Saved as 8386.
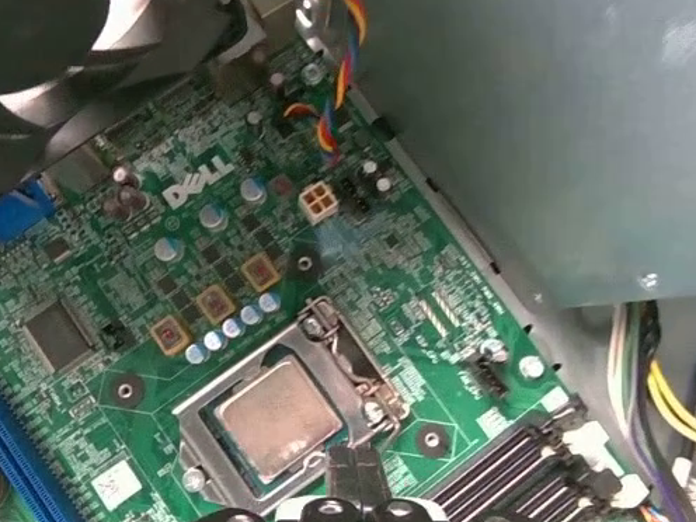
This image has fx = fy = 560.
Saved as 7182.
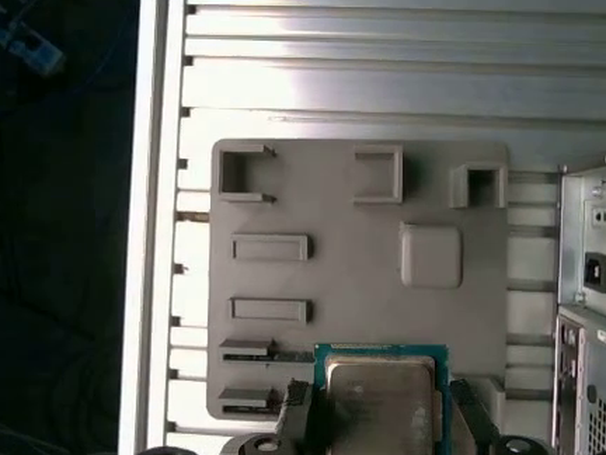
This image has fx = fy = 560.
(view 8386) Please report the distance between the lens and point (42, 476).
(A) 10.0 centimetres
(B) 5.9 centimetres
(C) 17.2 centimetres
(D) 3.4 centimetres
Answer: C
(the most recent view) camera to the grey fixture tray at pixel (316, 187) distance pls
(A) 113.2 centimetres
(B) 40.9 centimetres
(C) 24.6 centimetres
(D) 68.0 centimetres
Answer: B
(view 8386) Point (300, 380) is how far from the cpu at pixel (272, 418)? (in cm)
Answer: 1.5 centimetres
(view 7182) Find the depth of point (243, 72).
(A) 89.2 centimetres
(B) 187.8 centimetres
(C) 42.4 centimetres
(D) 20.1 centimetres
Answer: C
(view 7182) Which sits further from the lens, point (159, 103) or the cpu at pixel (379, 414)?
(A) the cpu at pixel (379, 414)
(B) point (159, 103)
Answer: B
